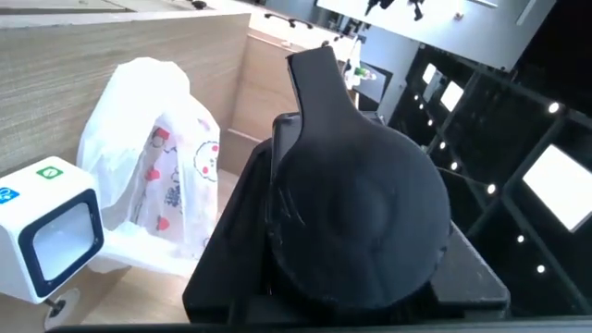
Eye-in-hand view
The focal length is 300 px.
Estimate the true distance between the surface at (152,206) and the pouch at (172,178). Answer in millimetres. A rough figure will do. Tell me briefly. Answer: 66 mm or so.
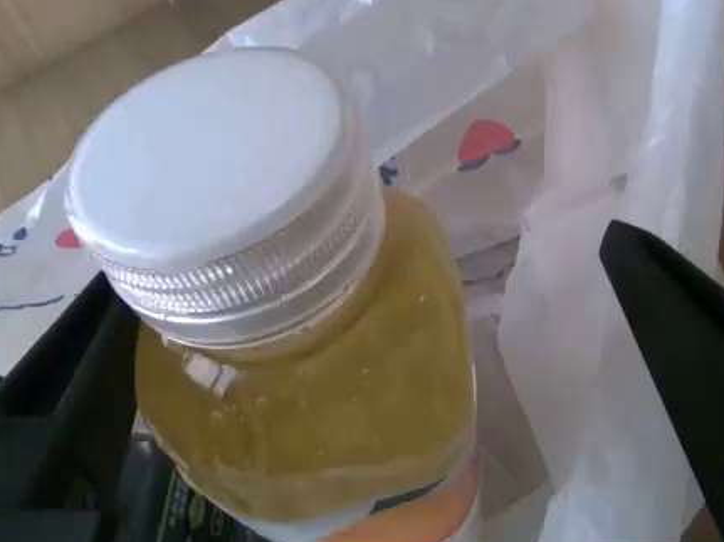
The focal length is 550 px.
Estimate the true distance between the surface at (49,378) and the surface at (511,29). Answer in millimetres. A rough figure will do. Tell me briefly. Answer: 155 mm or so.
